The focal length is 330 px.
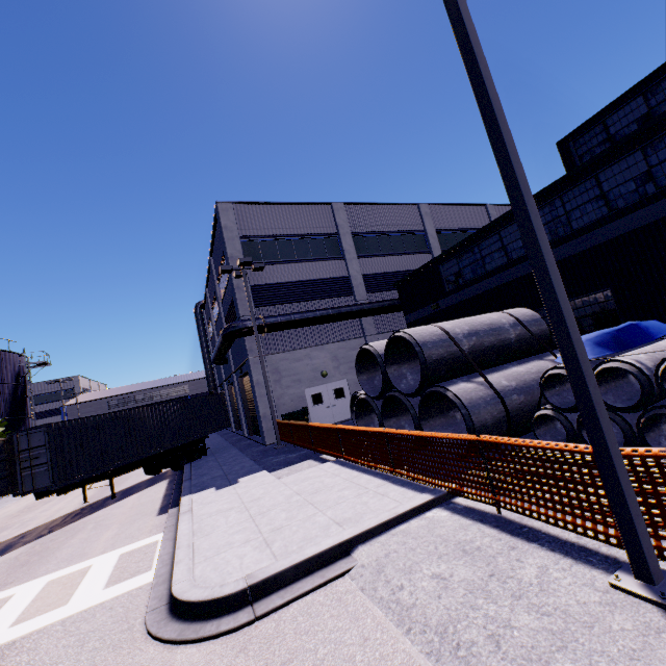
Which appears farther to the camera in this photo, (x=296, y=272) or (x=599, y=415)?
(x=296, y=272)

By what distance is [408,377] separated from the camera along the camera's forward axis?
1102 cm

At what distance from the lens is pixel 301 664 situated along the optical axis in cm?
360

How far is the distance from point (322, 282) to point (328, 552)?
1864 cm

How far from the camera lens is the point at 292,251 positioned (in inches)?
884

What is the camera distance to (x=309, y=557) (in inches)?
207

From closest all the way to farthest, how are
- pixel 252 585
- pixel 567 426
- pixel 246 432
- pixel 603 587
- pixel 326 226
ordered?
pixel 603 587
pixel 252 585
pixel 567 426
pixel 326 226
pixel 246 432

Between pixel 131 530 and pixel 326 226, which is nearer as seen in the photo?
pixel 131 530

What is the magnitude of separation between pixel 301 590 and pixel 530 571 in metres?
3.04

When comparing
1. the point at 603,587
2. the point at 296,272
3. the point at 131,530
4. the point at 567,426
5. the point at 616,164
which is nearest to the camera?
the point at 603,587

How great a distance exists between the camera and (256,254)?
21.4m

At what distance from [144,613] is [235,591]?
184 cm

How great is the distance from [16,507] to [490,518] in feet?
85.5

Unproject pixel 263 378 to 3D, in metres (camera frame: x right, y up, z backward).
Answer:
(-3.70, -2.42, -17.78)

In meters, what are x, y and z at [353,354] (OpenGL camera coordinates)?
(1.36, -1.43, -22.38)

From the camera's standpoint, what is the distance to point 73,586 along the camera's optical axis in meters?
6.90

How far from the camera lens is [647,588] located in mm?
3279

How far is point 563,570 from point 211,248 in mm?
27518

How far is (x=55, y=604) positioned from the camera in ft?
20.7

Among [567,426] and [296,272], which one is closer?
[567,426]

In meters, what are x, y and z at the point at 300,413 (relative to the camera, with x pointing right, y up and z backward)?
(-1.83, -4.51, -18.64)

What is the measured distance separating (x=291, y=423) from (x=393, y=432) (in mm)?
8911

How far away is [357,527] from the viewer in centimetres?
584
